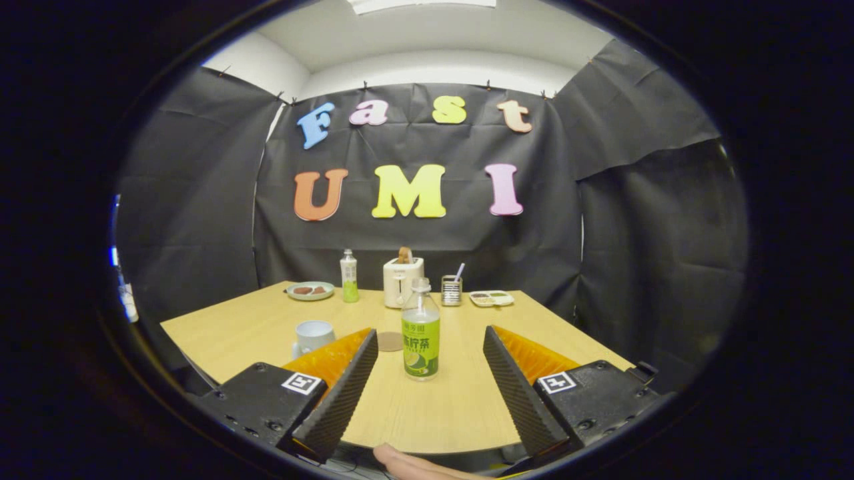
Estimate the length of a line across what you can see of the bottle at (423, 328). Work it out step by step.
Actual size ≈ 5.8 cm
Opposite edges: (401, 328), (440, 328)
Size in pixels = 440 − 401 = 39 px
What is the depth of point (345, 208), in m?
0.980
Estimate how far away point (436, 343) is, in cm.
30.8
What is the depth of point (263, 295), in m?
0.650
